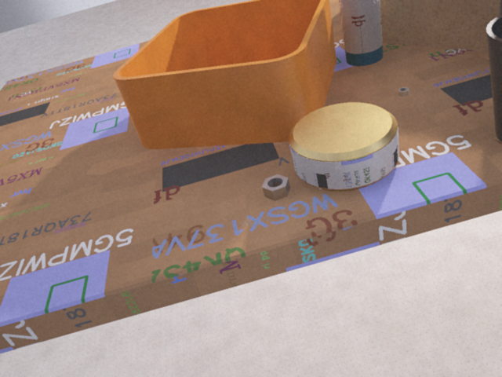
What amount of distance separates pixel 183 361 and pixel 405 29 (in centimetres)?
79.9

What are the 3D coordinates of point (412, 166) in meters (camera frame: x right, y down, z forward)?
(0.126, -0.017, 0.360)

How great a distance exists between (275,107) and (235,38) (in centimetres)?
22.2

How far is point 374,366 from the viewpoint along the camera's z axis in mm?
895

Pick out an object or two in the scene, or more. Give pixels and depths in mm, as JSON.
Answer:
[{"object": "nut", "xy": [276, 187], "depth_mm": 361}]

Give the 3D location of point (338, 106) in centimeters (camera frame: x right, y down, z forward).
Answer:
(7.4, -6.9, 39.1)

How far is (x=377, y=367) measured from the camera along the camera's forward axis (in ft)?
2.92

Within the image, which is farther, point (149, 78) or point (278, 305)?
point (278, 305)

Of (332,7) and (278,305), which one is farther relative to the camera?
(278,305)

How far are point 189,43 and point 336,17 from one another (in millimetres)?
233

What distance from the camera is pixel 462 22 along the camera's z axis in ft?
1.60

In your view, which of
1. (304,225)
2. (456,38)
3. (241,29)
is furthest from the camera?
(241,29)

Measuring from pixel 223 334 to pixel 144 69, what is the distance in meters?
0.70

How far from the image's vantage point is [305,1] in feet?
1.78

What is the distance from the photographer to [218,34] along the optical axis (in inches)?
23.48

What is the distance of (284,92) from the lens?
15.86 inches

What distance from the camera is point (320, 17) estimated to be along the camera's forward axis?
464mm

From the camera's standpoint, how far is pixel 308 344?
96.7 centimetres
